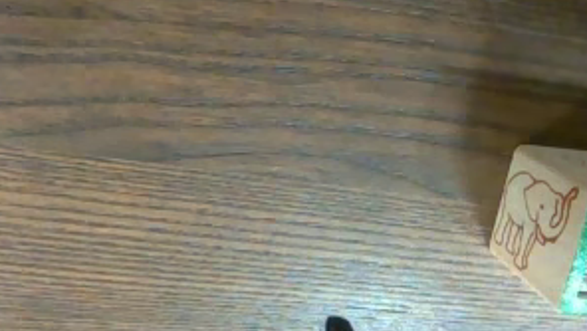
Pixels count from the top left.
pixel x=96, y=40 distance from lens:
13 cm
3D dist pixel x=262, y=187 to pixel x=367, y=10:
5 cm
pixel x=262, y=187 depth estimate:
15 cm
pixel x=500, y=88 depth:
16 cm
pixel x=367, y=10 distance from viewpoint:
14 cm
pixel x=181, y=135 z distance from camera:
14 cm
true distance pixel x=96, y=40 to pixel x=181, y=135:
3 cm
